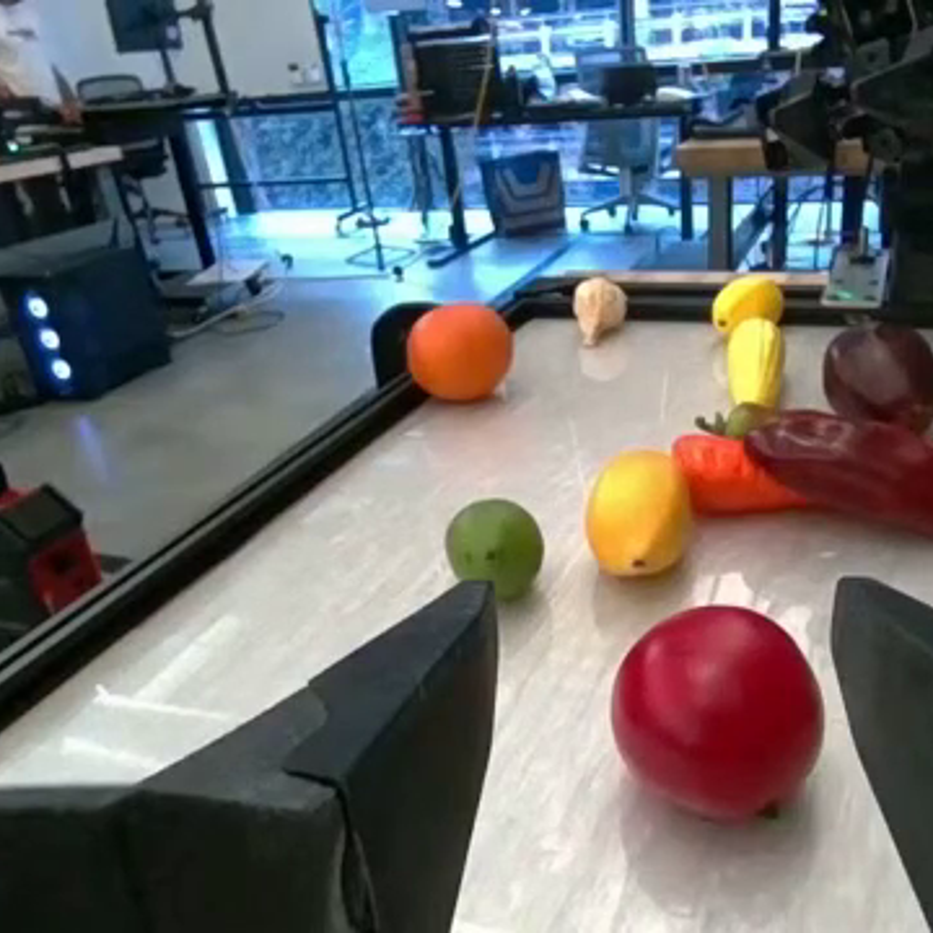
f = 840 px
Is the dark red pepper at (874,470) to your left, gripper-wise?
Nope.
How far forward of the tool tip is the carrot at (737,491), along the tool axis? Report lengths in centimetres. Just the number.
31.3
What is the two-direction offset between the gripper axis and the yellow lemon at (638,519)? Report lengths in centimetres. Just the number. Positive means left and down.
-1.3, 9.6
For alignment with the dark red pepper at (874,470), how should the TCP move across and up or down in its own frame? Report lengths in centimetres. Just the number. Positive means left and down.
-12.9, 8.2
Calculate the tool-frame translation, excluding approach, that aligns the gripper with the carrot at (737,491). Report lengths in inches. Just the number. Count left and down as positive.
-2.7, 4.0
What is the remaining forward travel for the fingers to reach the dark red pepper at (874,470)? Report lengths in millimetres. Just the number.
288
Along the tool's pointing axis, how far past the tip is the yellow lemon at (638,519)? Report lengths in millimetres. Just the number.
259
